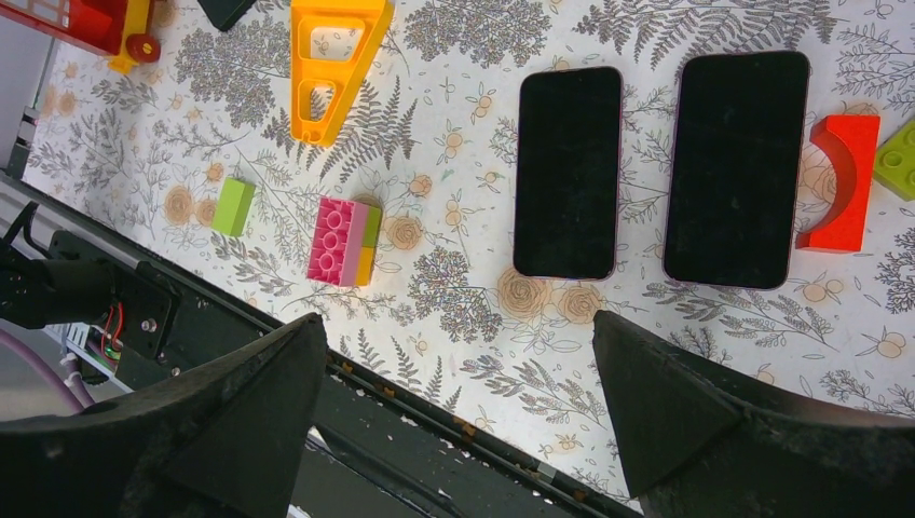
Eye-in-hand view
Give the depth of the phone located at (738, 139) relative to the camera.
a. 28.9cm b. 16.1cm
a
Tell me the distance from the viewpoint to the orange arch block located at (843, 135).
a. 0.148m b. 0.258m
b
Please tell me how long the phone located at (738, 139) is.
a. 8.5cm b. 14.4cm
b
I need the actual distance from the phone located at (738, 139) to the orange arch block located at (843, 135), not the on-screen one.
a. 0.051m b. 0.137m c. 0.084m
a
